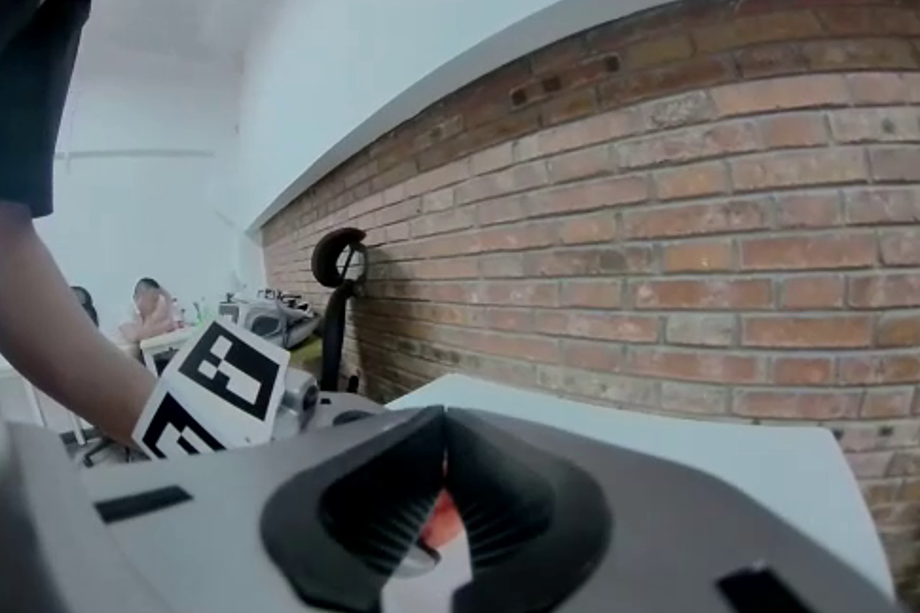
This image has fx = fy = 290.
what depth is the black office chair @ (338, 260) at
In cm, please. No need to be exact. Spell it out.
Eighty-four centimetres.
